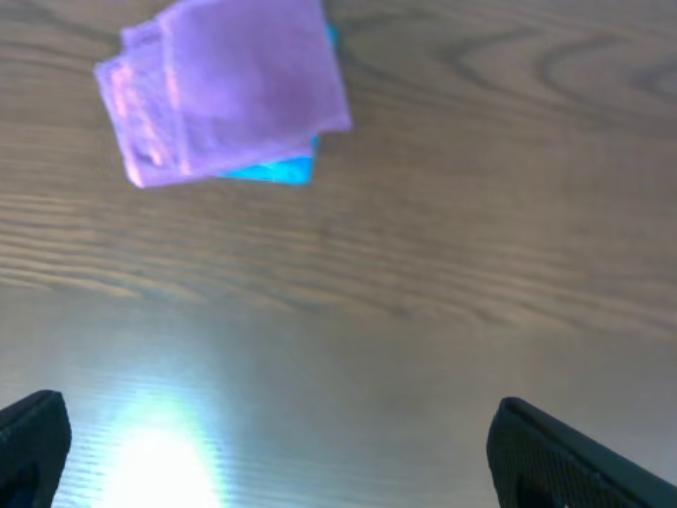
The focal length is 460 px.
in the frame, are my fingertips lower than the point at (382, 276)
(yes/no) Yes.
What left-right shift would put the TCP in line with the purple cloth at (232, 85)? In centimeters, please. Just about 3.1 cm to the left.
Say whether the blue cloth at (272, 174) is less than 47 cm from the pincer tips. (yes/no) yes
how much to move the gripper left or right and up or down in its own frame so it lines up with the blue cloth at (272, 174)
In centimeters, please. You'd move 0.3 cm to the left and 4.0 cm down.
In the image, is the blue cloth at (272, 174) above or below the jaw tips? In the image, the blue cloth at (272, 174) is above the jaw tips.
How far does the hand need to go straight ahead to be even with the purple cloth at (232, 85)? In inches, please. Estimated 10.9 in.
